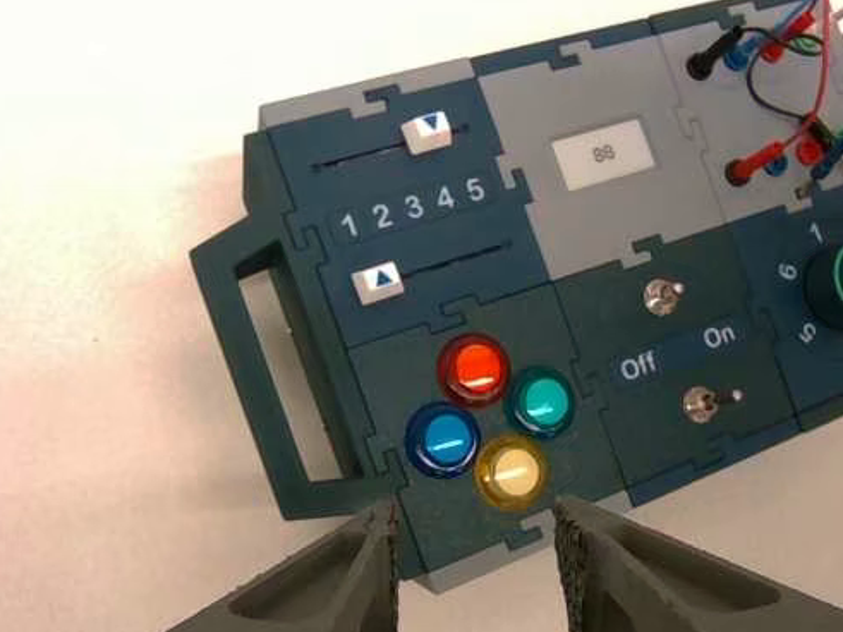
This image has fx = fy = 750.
1. width of the yellow button?
About 0.032 m
2. How far is the yellow button from where the picture was taken?
About 0.318 m
